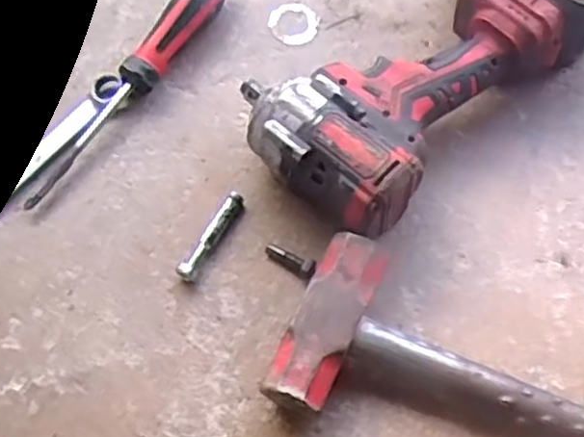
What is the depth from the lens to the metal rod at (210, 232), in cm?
48.0
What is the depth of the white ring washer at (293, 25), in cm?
57.0
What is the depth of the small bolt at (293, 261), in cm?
47.4
